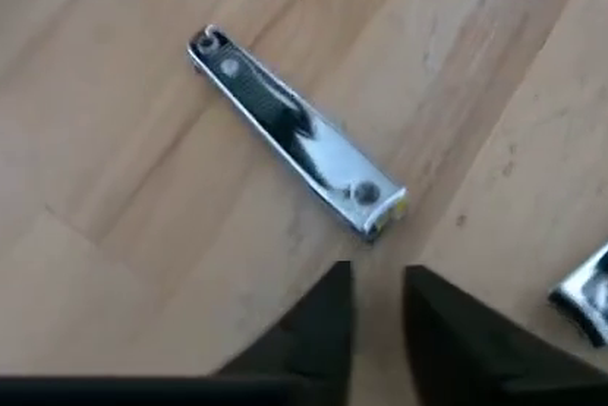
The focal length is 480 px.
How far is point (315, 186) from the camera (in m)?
0.118
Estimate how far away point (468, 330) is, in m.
0.071
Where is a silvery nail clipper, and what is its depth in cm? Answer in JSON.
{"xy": [295, 131], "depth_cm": 12.4}
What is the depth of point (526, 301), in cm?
10.8
